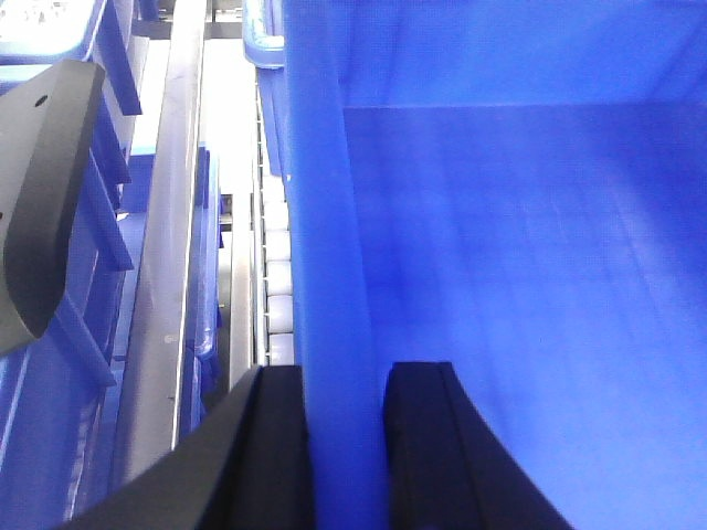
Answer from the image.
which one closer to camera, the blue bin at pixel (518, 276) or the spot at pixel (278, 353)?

It's the blue bin at pixel (518, 276).

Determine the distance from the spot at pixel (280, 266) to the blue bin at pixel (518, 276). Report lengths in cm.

About 20.9 centimetres, straight-line.

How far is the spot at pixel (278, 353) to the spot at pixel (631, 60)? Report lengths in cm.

Close to 31.4 centimetres.

